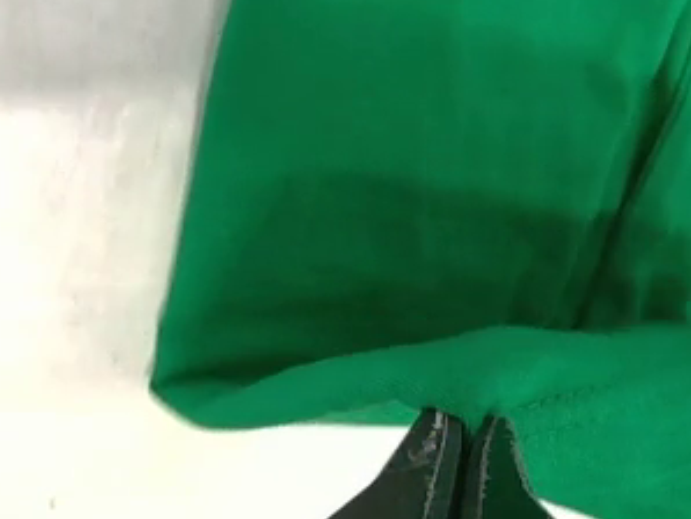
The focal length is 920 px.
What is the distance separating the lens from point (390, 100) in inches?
8.56

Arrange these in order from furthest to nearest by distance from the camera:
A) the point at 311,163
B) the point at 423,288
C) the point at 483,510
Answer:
the point at 423,288 > the point at 311,163 > the point at 483,510

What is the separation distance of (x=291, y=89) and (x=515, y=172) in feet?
0.217

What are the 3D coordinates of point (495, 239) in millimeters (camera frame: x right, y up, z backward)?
(41, 5, -249)

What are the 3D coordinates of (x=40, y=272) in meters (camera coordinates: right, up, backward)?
(-0.067, -0.003, -0.216)

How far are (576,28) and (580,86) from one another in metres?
0.016

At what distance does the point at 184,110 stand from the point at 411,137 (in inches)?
2.11

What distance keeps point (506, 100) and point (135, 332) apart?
0.352 feet

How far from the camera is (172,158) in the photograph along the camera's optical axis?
211 mm

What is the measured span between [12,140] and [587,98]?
135mm

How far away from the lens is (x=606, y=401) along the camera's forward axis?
19.0 centimetres

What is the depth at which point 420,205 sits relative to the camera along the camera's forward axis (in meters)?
0.237

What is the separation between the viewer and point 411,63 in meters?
0.214

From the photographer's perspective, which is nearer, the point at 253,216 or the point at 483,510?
the point at 483,510

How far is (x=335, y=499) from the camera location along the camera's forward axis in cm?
29.1

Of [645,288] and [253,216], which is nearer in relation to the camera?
[253,216]

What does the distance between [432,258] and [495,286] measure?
22mm

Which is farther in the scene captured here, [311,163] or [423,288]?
[423,288]

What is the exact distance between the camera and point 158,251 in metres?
0.222

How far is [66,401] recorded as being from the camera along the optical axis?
9.31 inches

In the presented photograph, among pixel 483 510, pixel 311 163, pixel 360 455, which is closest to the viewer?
pixel 483 510

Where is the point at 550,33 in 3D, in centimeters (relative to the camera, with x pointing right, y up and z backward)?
(5.0, 5.5, -22.2)

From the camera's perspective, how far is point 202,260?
0.226 meters
